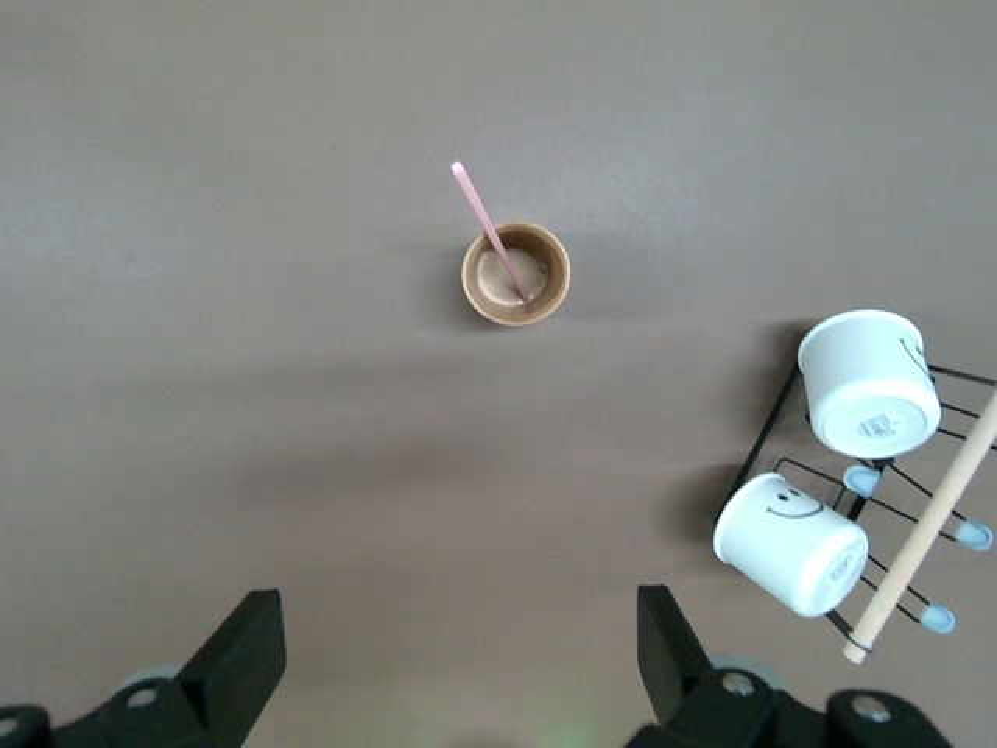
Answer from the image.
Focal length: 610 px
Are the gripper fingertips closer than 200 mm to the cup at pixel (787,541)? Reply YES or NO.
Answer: NO.
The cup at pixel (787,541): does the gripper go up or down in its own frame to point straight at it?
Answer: Down.
